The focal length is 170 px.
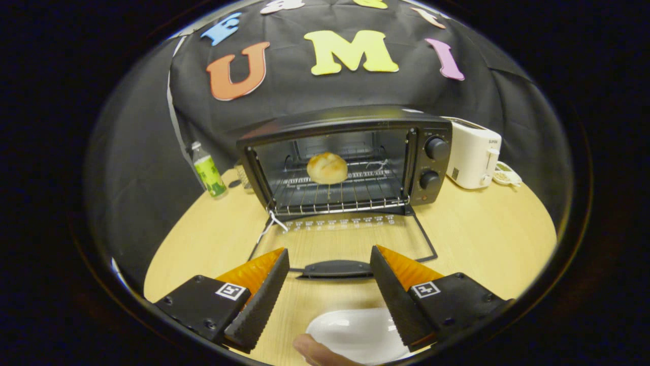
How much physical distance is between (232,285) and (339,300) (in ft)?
0.511

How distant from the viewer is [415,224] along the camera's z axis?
0.270m

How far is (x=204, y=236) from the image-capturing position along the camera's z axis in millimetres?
300

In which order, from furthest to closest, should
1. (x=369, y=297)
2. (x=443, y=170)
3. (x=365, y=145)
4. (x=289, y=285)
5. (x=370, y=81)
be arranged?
(x=370, y=81) → (x=365, y=145) → (x=443, y=170) → (x=289, y=285) → (x=369, y=297)

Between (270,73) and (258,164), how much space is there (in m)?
0.530

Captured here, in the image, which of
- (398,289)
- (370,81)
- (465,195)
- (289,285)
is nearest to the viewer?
(398,289)

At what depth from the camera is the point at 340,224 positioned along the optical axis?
30.5cm

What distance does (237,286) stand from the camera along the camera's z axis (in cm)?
6.8

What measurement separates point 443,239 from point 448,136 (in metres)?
0.193

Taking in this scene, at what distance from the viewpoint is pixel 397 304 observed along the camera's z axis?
0.069 m

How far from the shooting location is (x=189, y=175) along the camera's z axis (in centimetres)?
63.8

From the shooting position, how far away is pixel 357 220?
310 mm

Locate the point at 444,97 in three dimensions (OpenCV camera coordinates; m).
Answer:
(0.503, -0.464, 0.482)

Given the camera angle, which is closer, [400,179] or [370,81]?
[400,179]

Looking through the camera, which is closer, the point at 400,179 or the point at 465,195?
the point at 400,179

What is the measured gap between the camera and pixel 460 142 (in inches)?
10.84

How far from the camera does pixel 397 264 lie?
0.107 meters

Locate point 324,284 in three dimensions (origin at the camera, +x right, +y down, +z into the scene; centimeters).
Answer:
(-0.7, 14.9, 19.2)

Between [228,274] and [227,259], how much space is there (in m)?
0.212

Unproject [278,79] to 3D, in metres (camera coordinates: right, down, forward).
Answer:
(-0.195, -0.484, 0.476)

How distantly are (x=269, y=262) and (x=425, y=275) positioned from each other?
0.386 ft

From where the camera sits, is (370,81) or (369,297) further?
(370,81)

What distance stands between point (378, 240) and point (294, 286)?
15.7 centimetres
